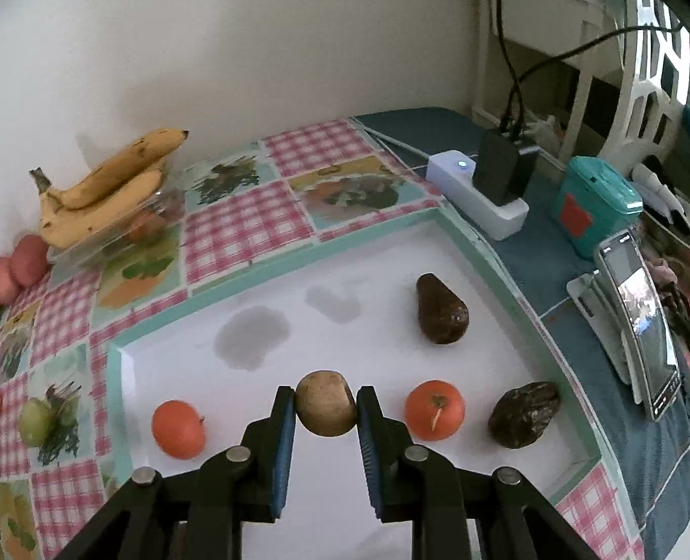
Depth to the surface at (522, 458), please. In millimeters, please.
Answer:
Around 155 millimetres.
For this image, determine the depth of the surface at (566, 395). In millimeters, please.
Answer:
Close to 157 millimetres.
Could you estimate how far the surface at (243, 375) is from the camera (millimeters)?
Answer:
Estimated at 201 millimetres.
